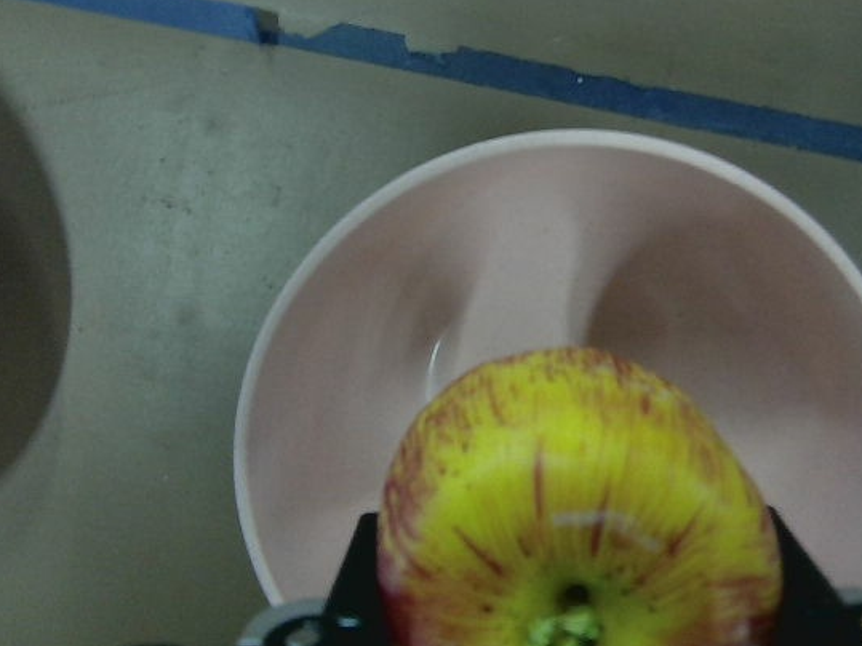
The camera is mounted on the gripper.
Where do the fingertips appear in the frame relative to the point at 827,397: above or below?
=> below
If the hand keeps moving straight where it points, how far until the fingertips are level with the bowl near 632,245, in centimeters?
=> 5.6 centimeters
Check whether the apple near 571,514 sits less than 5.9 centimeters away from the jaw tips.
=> yes
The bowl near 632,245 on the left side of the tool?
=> no
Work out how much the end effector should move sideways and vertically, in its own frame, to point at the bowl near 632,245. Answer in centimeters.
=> right 2.3 centimeters / up 6.1 centimeters
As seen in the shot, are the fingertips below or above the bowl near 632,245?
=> below
